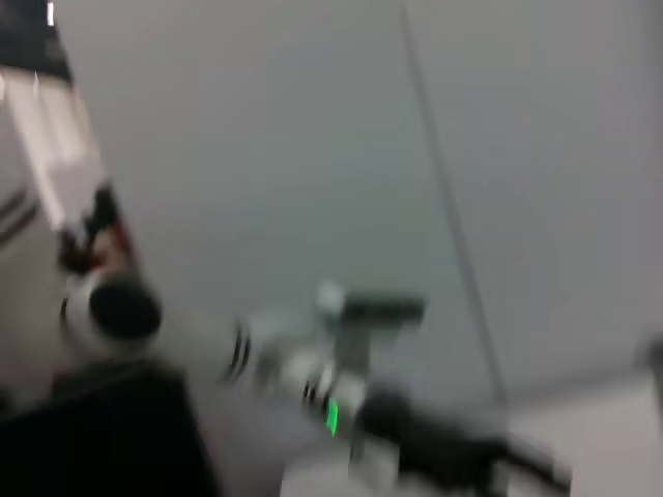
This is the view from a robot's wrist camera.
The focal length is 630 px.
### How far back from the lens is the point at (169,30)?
78 centimetres

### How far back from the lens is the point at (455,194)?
80 centimetres

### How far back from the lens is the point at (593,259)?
83 centimetres

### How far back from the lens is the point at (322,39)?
77 centimetres

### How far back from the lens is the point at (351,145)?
79 centimetres

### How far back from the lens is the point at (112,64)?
79 centimetres

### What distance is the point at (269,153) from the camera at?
80 centimetres

